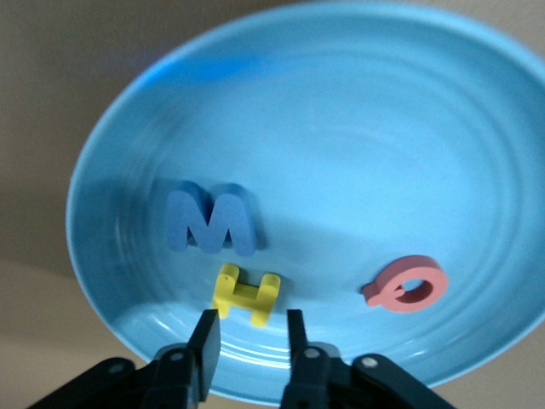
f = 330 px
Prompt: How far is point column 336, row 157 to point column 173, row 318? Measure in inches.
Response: 4.5 inches

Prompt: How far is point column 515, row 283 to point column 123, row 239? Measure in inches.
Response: 6.7 inches

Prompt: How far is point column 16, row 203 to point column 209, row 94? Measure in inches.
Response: 4.0 inches

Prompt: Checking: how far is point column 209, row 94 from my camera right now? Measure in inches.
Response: 4.2 inches

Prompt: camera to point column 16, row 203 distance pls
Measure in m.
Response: 0.139 metres

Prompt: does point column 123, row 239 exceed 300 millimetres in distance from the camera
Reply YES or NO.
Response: NO

